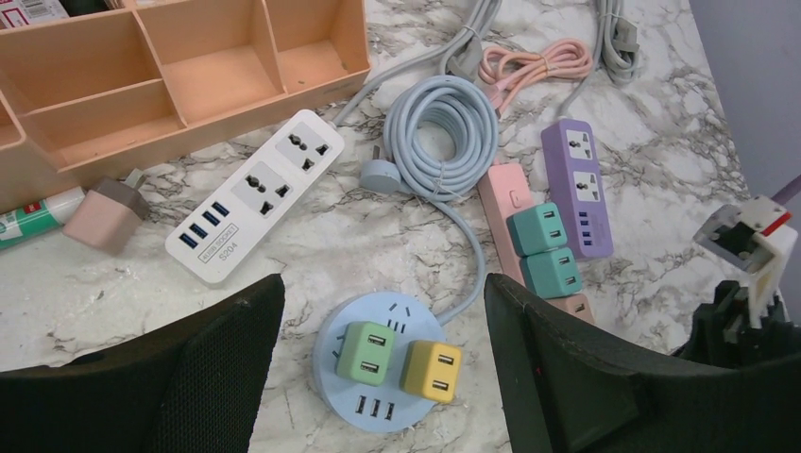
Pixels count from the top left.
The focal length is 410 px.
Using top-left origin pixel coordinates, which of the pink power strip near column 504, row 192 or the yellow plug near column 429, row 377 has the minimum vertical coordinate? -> the pink power strip
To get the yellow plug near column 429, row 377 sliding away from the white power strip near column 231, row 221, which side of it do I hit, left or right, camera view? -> left
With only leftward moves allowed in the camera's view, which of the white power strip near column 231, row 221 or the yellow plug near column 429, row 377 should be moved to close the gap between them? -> the yellow plug
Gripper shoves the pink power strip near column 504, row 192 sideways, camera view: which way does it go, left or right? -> right
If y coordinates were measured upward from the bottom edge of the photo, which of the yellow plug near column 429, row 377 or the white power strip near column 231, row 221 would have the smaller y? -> the yellow plug
